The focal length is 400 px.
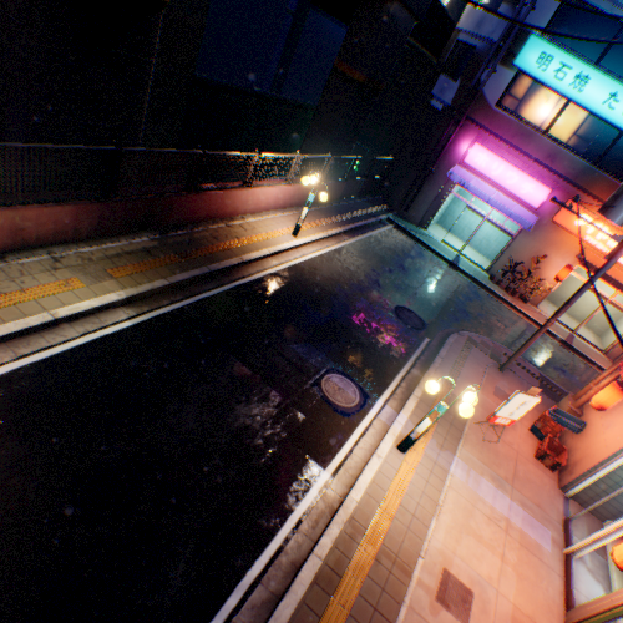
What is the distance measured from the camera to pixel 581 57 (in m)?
18.0

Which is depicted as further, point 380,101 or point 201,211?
point 380,101

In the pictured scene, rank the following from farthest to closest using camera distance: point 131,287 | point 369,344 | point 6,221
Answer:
point 369,344 → point 131,287 → point 6,221

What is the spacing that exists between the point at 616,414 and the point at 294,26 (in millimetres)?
65661

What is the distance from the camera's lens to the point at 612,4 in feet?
55.7

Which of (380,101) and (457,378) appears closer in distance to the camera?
(457,378)

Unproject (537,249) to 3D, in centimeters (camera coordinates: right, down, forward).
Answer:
(1198, -318, 2088)

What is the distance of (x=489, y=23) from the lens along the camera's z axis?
19.8m

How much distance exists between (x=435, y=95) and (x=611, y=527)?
21908mm

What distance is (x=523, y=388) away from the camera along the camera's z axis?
44.9ft

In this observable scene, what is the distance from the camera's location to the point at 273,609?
5.34 meters

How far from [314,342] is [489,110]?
16544mm

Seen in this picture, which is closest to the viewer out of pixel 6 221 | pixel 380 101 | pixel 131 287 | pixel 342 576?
pixel 342 576

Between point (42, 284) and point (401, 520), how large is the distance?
330 inches

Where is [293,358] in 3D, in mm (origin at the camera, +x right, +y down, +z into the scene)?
(-429, 1209, 9978)

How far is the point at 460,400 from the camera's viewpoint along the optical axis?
1132 centimetres

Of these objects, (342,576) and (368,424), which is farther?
(368,424)

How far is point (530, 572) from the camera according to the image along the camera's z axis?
750 cm

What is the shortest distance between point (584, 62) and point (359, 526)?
838 inches

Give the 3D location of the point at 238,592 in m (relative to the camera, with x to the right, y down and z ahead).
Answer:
(-1.04, 4.04, 5.42)

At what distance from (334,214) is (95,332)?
13.0 meters

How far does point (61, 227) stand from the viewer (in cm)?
902

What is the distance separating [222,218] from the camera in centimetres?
1357
